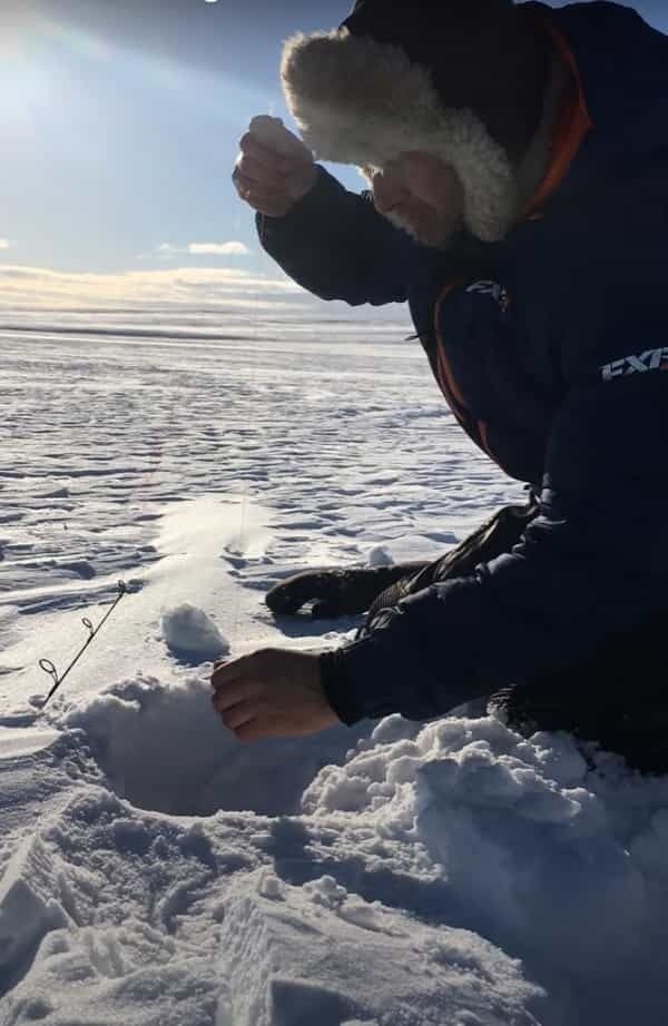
> Work out how far the ice fishing rod is from the camera's viewpoint. Answer in metres. No need to be exact. Just the number.
1.9
> Figure out whether the black glove on snow or the surface at (457, 871) is nearer the camera.
surface at (457, 871)
> The surface at (207, 643) or the surface at (252, 836), farther from camera?
surface at (207, 643)
